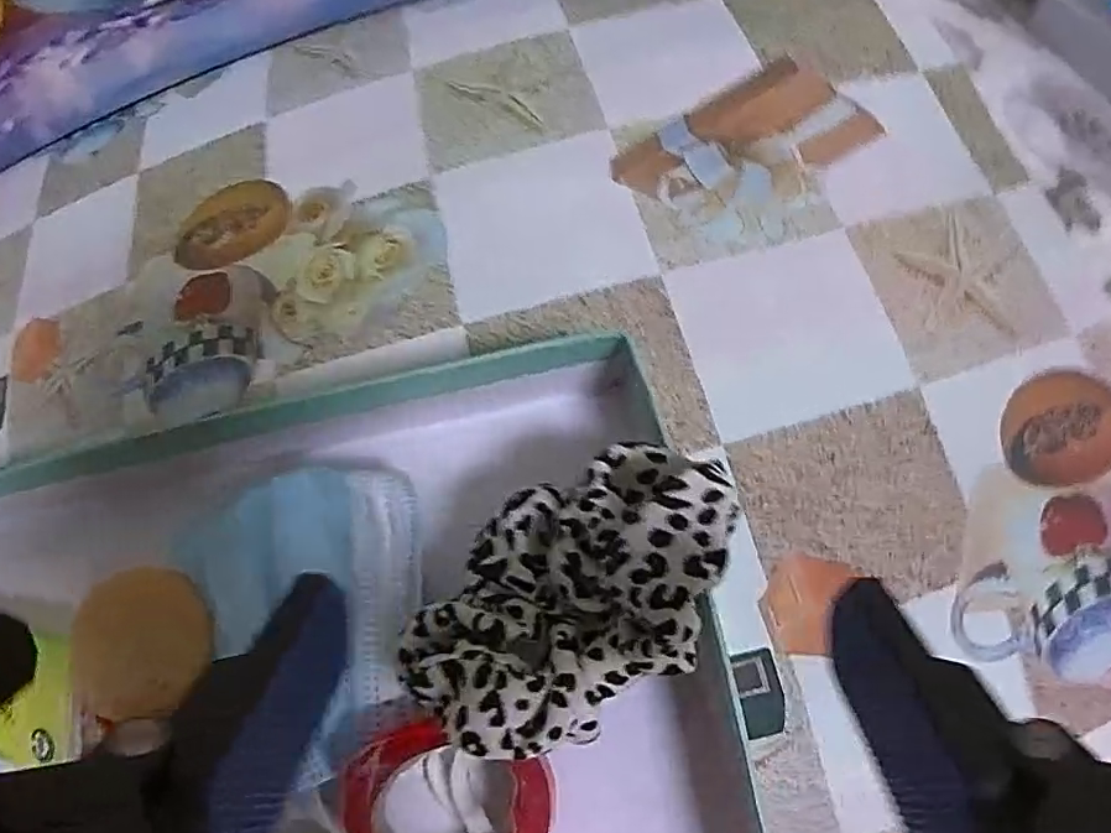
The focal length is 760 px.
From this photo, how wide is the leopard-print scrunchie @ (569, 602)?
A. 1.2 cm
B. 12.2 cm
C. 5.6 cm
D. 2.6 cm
C
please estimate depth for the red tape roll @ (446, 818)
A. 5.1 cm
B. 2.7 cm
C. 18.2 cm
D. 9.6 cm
C
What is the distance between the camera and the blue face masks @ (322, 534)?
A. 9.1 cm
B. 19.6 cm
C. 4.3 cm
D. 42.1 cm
B
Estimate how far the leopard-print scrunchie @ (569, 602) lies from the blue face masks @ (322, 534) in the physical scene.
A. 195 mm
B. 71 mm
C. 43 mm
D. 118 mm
B
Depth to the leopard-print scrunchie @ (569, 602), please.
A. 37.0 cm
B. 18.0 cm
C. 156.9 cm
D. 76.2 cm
B
